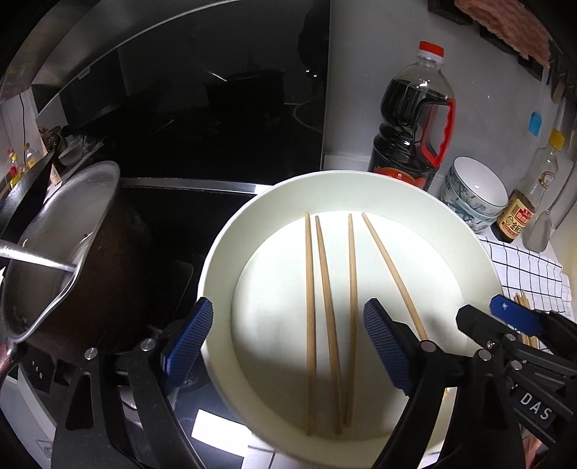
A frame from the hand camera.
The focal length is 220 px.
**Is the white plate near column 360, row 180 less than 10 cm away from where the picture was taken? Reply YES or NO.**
NO.

